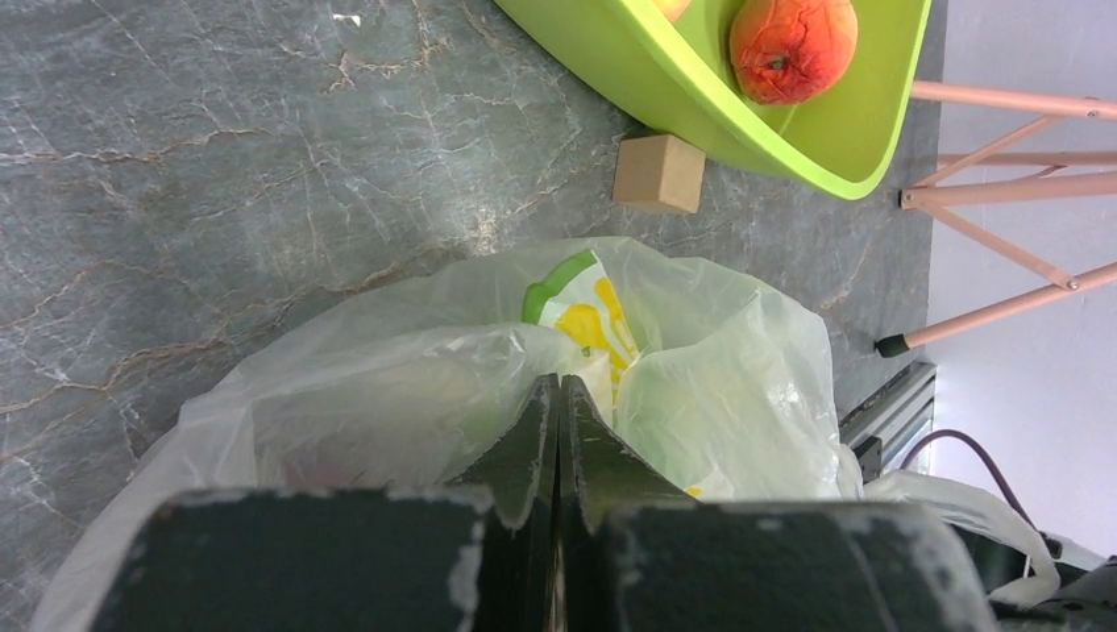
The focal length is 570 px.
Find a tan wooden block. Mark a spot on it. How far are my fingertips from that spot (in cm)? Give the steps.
Where the fingertips would meet: pixel (560, 389), depth ≈ 14.9 cm
Tan wooden block: pixel (657, 174), depth ≈ 25.6 cm
Ahead = object depth − fingertip depth = 25.6 − 14.9 = 10.7 cm
Right of the fingertips ≈ 4.2 cm
Down from the fingertips ≈ -8.3 cm
Total distance = √(ahead² + right² + down²) = √(10.7² + 4.2² + (-8.3)²) = 14.2 cm
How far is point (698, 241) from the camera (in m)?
0.328
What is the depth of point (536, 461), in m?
0.090
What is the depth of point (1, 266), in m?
0.136
